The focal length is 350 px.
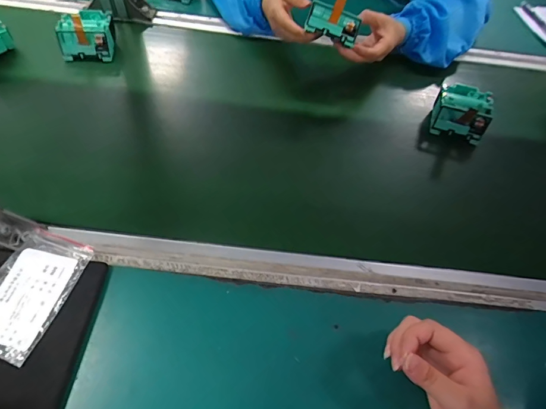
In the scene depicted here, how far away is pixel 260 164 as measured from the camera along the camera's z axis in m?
0.586

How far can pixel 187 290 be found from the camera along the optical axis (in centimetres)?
36.6

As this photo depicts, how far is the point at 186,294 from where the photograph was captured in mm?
364

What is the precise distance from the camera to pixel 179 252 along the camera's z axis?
391 millimetres

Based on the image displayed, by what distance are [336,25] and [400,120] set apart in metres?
0.162

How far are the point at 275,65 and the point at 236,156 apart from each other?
168 millimetres

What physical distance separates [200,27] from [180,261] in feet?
1.449

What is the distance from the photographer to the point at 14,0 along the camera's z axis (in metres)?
0.613

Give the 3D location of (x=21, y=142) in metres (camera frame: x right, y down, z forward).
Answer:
(-0.331, -0.081, 0.466)

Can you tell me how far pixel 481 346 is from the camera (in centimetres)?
36.1

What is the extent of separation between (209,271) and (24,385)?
185 millimetres

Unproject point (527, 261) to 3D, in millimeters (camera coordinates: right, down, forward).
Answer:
(452, 101, 627)

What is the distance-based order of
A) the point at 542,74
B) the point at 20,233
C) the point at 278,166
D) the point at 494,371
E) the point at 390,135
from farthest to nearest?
the point at 542,74 → the point at 278,166 → the point at 390,135 → the point at 20,233 → the point at 494,371

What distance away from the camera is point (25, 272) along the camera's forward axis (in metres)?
0.352

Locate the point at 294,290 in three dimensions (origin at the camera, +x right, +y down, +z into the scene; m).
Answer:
(0.023, 0.091, 0.372)

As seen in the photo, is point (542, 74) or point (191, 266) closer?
point (191, 266)

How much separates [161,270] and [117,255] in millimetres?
53

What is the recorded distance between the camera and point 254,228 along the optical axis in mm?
627

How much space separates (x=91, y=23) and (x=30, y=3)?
0.178 metres

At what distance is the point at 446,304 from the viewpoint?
37.4 cm

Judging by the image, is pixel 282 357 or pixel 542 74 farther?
pixel 542 74

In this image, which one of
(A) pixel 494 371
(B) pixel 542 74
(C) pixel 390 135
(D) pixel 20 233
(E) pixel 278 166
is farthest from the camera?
(B) pixel 542 74

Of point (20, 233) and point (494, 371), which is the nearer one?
point (494, 371)
